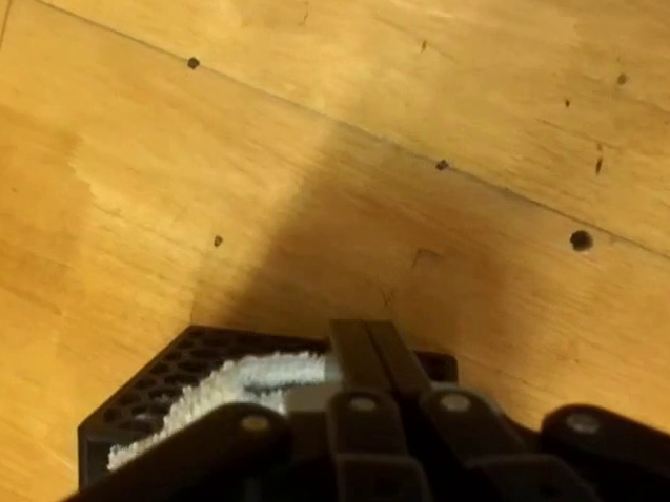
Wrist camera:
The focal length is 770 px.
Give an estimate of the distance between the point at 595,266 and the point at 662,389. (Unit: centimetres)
roughly 6.3 cm
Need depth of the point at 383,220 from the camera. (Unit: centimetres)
roughly 37.1 cm
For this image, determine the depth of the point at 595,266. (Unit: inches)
roughly 14.3 in
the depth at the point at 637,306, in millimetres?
roughly 363 mm
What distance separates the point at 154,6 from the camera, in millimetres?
roughly 365 mm
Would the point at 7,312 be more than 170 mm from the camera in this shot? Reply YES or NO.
YES
